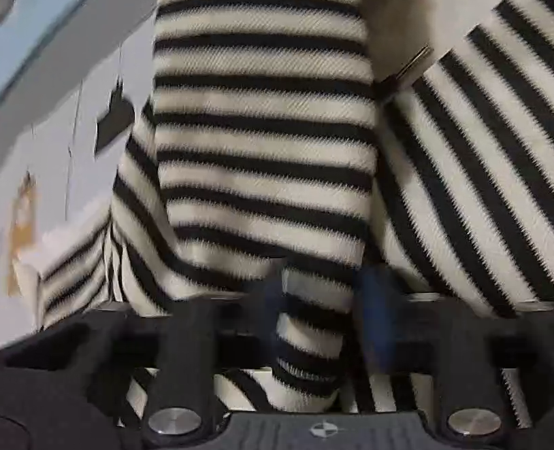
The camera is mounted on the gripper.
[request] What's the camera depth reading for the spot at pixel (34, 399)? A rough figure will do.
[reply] I'd estimate 63 millimeters.
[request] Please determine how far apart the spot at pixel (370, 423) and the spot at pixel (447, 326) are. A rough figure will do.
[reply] That's roughly 31 millimeters.
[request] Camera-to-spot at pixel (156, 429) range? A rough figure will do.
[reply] Approximately 59 millimeters.
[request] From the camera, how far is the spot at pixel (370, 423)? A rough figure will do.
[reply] It's roughly 60 millimeters from the lens.
